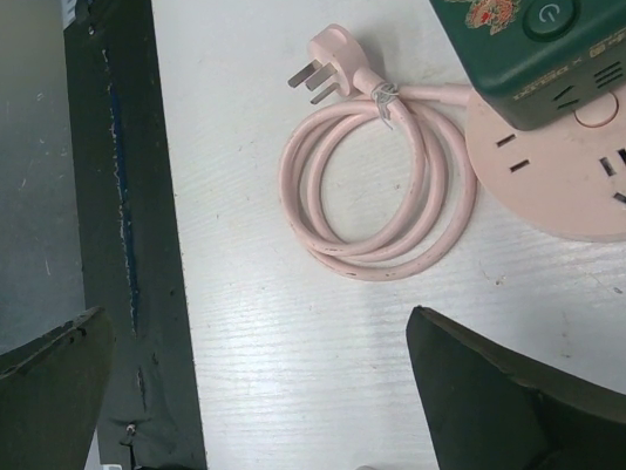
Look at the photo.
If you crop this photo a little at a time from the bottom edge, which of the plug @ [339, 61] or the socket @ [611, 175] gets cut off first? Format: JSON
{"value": "the socket"}

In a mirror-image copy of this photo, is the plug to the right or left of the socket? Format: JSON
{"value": "right"}

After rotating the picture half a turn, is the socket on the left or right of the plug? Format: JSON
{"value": "left"}

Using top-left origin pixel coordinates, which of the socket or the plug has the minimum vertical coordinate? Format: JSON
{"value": "the plug"}

